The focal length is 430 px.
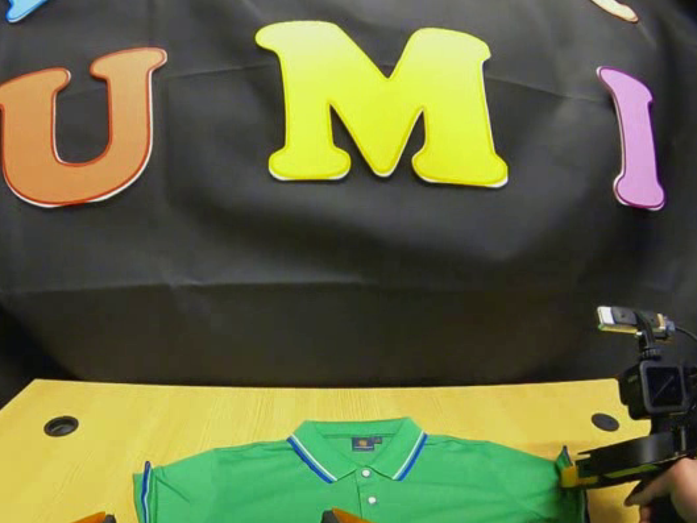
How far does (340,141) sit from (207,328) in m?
0.361

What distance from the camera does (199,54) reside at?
0.529 meters

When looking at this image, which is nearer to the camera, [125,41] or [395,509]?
[395,509]

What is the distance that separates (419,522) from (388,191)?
456mm

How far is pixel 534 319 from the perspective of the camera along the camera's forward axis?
0.627m

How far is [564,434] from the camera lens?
0.493m

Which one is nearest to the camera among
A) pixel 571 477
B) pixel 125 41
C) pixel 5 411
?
pixel 571 477

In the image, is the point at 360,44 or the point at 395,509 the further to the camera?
the point at 360,44

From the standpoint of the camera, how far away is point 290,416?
0.518m

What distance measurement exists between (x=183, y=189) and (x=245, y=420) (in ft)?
1.221

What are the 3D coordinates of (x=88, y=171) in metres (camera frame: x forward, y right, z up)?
(0.527, -0.362, 0.171)

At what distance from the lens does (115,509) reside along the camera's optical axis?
28.9 centimetres

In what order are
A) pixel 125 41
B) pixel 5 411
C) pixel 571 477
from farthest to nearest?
pixel 125 41 → pixel 5 411 → pixel 571 477

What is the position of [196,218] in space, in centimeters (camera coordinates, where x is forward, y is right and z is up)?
(56.0, -20.5, 7.4)

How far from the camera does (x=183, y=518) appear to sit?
0.300 metres

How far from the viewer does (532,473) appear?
1.328 feet

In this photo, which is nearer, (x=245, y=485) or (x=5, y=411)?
(x=245, y=485)

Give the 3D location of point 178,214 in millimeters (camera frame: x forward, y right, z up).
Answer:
(556, -231, 83)

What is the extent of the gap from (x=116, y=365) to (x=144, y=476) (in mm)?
299

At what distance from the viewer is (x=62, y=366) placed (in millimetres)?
558

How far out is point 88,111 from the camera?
0.515m

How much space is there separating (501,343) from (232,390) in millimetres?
431

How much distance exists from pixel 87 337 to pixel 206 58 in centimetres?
52.7
